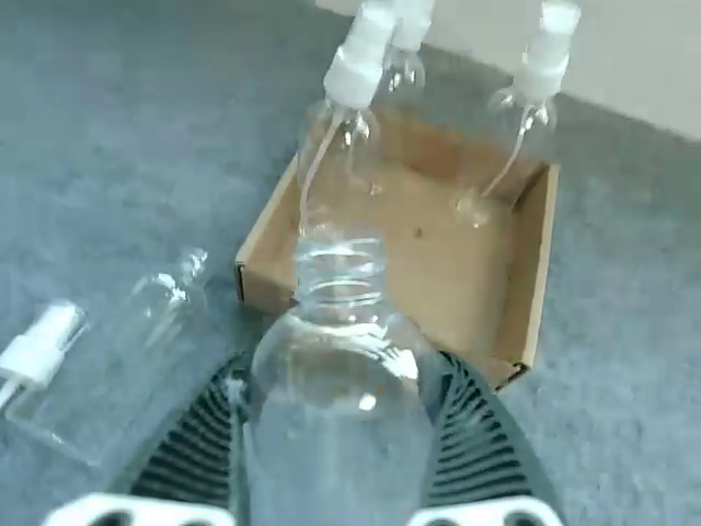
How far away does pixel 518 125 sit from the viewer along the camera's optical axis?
0.876 feet

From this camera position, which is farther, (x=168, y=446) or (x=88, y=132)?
(x=88, y=132)

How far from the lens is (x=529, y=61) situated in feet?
0.758

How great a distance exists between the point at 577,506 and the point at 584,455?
0.085 ft

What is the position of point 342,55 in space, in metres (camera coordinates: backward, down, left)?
(-0.209, -0.088, 0.009)

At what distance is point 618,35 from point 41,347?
44.6 cm

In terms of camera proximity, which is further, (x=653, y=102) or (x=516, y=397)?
(x=653, y=102)

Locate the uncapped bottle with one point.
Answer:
(334, 330)

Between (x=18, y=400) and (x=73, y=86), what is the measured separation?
0.763ft

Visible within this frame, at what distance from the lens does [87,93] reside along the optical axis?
35.3 cm

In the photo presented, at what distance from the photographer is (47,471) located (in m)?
0.218

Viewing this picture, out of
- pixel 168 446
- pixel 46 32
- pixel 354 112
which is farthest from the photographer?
pixel 46 32

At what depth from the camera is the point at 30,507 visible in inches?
8.24

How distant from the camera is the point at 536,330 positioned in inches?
9.63

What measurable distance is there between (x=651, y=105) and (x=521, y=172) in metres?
0.193

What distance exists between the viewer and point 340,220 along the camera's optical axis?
0.317 meters

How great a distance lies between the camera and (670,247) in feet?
1.125

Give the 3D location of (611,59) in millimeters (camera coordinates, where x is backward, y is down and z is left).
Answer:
(-405, -167, -203)
